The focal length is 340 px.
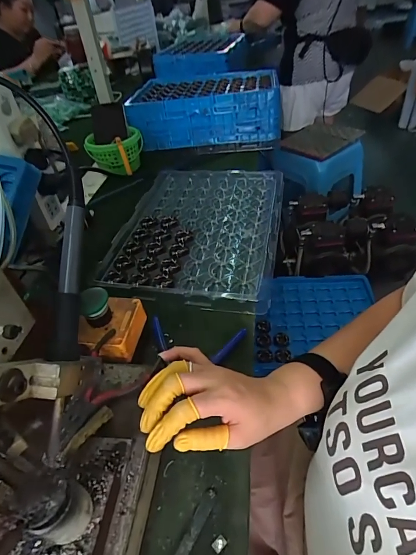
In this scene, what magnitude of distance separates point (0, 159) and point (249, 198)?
1.358ft

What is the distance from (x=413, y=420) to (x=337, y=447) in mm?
66

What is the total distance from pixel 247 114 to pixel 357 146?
2.729 ft

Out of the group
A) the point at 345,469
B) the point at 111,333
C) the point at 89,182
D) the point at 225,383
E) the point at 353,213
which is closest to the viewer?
the point at 345,469

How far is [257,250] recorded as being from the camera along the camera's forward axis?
54.8 cm

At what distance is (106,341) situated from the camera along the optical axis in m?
0.373

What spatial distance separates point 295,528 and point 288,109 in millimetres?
1598

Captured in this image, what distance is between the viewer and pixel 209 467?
12.98 inches

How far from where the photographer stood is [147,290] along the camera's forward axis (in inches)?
19.26

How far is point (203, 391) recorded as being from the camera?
0.312 m

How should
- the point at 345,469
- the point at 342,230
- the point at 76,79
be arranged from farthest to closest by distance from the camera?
1. the point at 76,79
2. the point at 342,230
3. the point at 345,469

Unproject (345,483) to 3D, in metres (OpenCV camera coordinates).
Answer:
(0.100, 0.149, 0.247)

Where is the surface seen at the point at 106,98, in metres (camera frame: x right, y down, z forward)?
(-0.259, -0.456, 0.871)

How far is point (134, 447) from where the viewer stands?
0.301m

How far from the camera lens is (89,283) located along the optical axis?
1.655ft

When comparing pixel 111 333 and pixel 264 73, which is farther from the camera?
pixel 264 73

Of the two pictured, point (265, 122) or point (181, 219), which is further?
point (265, 122)

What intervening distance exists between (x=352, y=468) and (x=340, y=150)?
4.467 ft

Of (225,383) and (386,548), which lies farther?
(225,383)

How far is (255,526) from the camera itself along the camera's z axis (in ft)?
1.595

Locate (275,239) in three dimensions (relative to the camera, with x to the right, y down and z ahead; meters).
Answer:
(0.110, -0.061, 0.559)

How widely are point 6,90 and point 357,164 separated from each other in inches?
52.68

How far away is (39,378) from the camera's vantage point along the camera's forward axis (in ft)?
0.673
